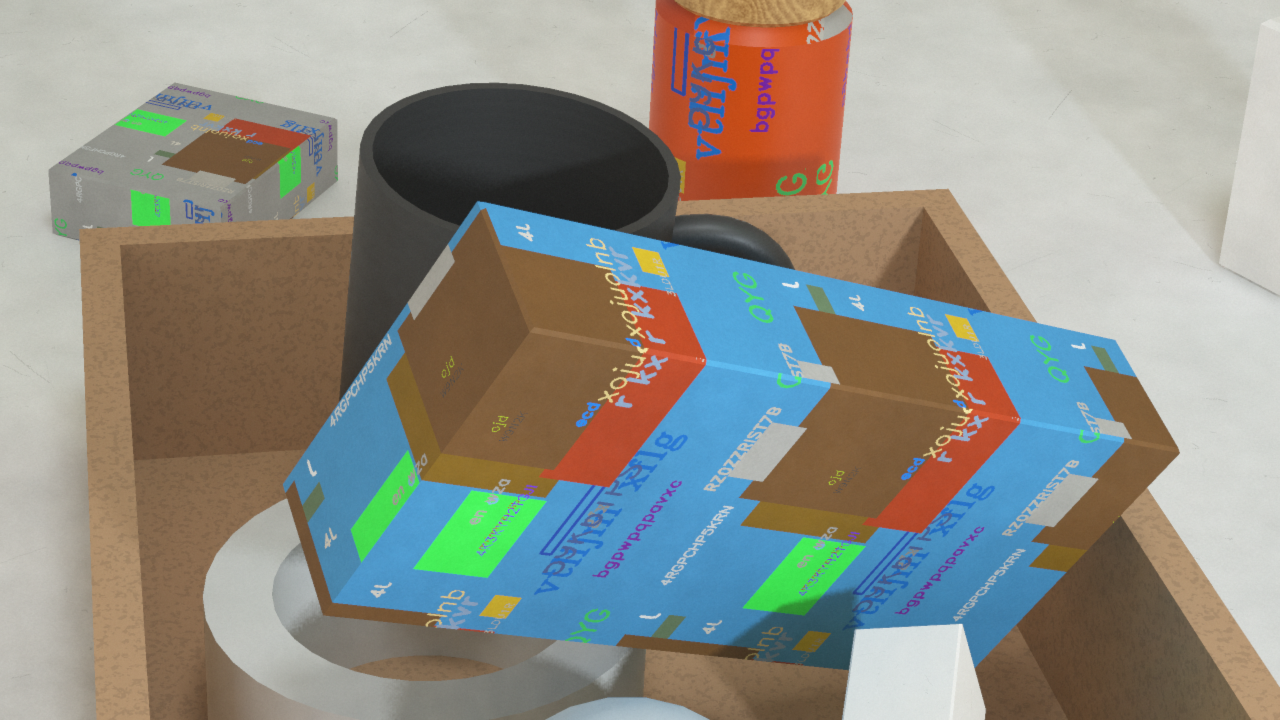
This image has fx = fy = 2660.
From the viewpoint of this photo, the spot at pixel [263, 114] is 95.2 cm away.
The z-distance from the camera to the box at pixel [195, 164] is 91.4 cm.
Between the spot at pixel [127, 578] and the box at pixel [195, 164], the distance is 32.5 cm.
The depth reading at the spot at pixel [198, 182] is 90.2 cm.
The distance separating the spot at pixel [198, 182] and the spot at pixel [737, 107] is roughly 18.5 cm.
